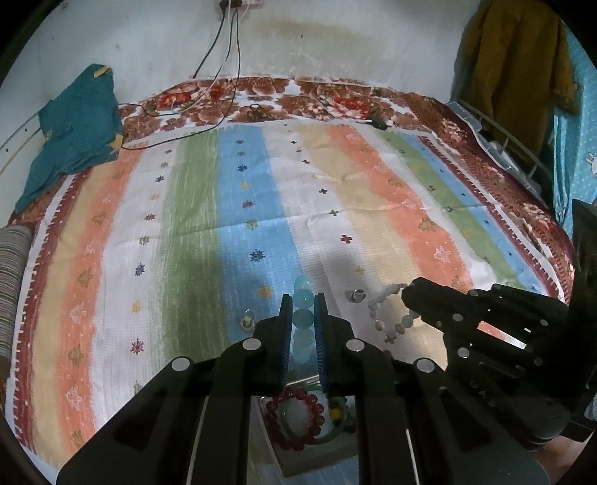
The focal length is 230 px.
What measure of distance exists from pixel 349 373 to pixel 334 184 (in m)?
0.43

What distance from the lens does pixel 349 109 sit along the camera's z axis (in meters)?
0.74

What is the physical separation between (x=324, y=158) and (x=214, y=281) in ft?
1.25

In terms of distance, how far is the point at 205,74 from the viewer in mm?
660

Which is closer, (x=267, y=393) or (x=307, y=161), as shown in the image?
(x=267, y=393)

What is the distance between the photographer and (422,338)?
273 mm

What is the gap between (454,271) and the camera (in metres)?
0.36

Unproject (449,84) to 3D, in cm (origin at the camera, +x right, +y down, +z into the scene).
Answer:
(83.6, -92.5, 86.0)

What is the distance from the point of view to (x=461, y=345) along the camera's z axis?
0.09 metres

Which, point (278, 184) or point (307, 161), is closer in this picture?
point (278, 184)

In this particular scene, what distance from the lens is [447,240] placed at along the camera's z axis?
40.2 cm

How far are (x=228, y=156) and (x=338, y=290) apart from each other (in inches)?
15.41

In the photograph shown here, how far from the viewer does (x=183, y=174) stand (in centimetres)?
42.9

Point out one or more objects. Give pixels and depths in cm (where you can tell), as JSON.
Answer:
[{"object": "striped bedspread", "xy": [209, 224], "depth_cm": 35.9}, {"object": "teal cloth", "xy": [75, 131]}, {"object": "dark red bead bracelet", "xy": [295, 418]}, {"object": "jewelry box", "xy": [317, 451]}, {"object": "pale mixed-bead bracelet", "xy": [388, 313]}]

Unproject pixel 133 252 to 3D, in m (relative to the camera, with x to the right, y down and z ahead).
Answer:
(-0.274, 0.010, 0.299)

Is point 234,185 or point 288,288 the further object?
point 234,185

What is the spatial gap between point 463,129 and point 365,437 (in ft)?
4.23

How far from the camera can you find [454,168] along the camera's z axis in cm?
65.3
